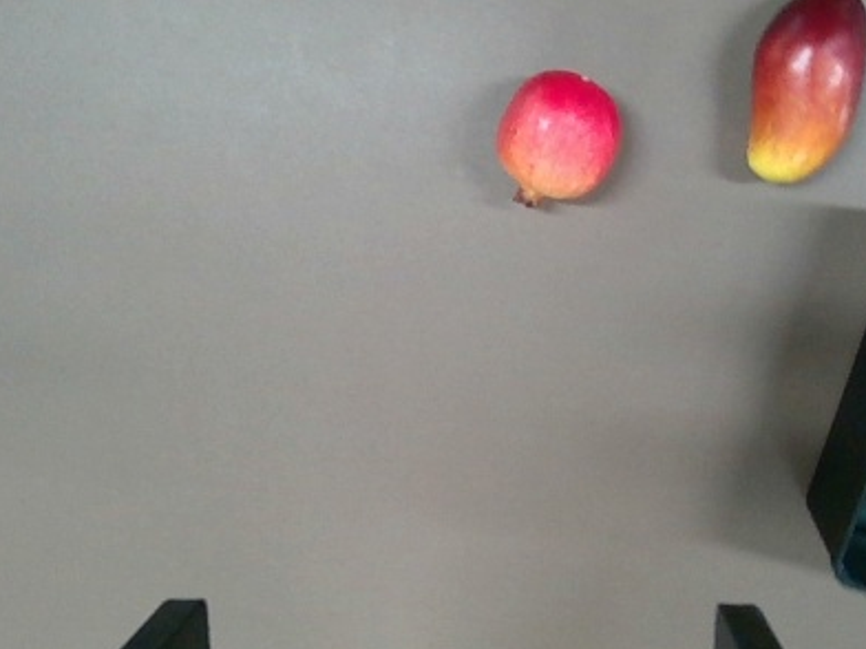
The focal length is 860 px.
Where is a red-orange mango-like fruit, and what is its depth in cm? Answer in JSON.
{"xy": [809, 56], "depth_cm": 51.0}
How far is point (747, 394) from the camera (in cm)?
60.6
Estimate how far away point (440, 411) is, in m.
0.621
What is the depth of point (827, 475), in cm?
58.6
